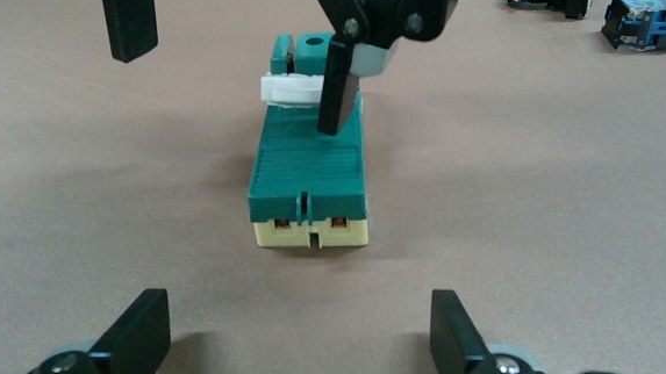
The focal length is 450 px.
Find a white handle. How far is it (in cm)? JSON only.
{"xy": [293, 90], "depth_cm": 18.1}
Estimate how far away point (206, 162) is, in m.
0.224
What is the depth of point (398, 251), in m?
0.176
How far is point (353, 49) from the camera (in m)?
0.153
